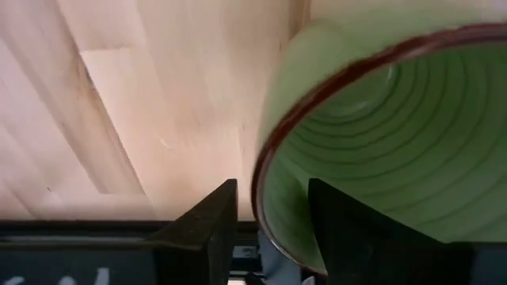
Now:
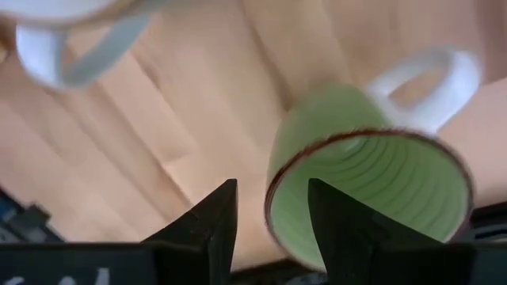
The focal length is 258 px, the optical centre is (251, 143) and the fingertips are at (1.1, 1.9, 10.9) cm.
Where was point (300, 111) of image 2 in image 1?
[324, 27]
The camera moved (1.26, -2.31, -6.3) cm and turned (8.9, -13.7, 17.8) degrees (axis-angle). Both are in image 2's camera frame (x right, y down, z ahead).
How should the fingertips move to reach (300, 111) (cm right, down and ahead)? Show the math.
Match in image 1: (324, 27)
Lens distortion: small
With the camera's turn undone = (324, 27) rotated by (-8.9, 13.7, -17.8) degrees = (353, 38)
Parallax in y = 38 - 111 = -73 px
Pixels from centre = 38 - 143 = -105 px
Depth = (focal length * move down - pixels from centre * move ahead) / parallax = (258 * (-2.31) - (-105) * (-6.3)) / (-73) = (-595.98 - 661.5) / (-73) = -1257.48 / (-73) = 17.2 cm
Right of the camera = (x - centre x) * depth / focal length = (300 - 251) * 17.2 / 258 = 3.3 cm
Down from the camera = (y - centre y) * depth / focal length = (111 - 143) * 17.2 / 258 = -2.1 cm
From the fingertips = (right, down, depth) - fingertips = (3.3, -2.1, 17.2) - (1.1, 1.9, 10.9) = (2.2, -4.0, 6.3) cm
Would the fingertips close on that exact spot? no
